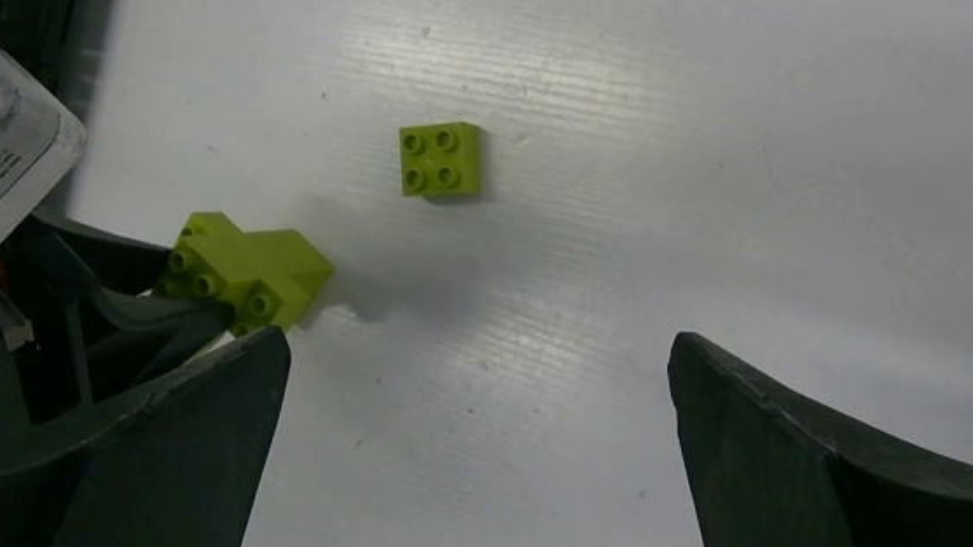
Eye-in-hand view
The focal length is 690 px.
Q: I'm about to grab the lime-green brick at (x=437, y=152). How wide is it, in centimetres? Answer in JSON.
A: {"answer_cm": 3.4}
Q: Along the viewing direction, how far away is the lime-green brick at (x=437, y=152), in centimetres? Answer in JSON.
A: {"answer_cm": 30.9}
